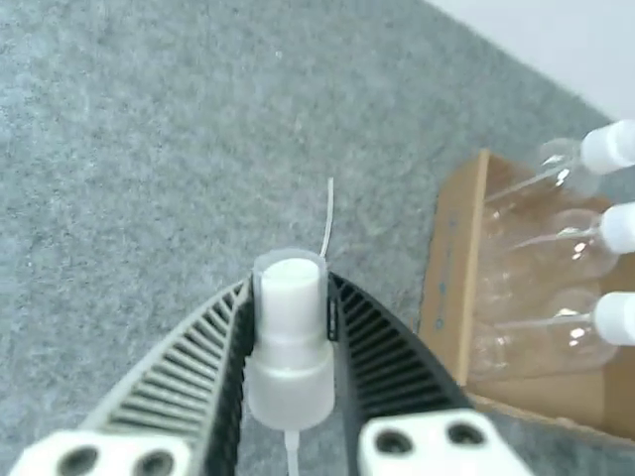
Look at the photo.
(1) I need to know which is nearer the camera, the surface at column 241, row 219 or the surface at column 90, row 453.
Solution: The surface at column 90, row 453
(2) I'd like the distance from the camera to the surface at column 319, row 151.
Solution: 32.4 centimeters
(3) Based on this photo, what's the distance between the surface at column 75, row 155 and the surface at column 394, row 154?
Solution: 22.0 centimeters
